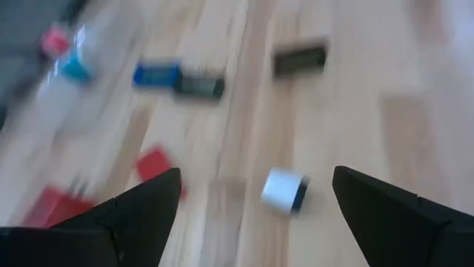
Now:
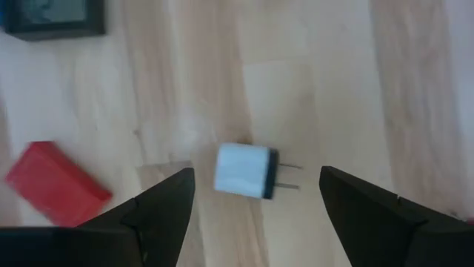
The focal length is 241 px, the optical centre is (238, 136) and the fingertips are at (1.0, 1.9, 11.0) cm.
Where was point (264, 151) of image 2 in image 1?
[299, 177]
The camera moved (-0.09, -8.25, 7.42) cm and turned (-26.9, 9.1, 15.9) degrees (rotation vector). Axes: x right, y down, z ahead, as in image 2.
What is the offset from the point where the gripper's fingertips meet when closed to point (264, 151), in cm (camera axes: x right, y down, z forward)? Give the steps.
Match in image 1: (299, 177)
Lens distortion: small
With the camera's turn undone = (299, 177) rotated by (26.9, -9.1, -15.9) degrees = (254, 49)
Parallax in y = 49 − 151 = -102 px
Pixels from centre = 49 − 136 = -87 px
Depth = (focal length × move down − pixels from centre × move ahead) ÷ parallax = (241 × (-8.25) − (-87) × 7.42) ÷ (-102) = (-1988.25 − (-645.54)) ÷ (-102) = -1342.71 ÷ (-102) = 13.2 cm
Right of the camera = (x − centre x) × depth ÷ focal length = (264 − 238) × 13.2 ÷ 241 = 1.4 cm
Down from the camera = (y − centre y) × depth ÷ focal length = (151 − 136) × 13.2 ÷ 241 = 0.8 cm
From the fingertips = (right, down, depth) − fingertips = (1.4, 0.8, 13.2) − (1.0, 1.9, 11.0) = (0.4, -1.1, 2.2) cm
Would the fingertips close on that exact spot? no
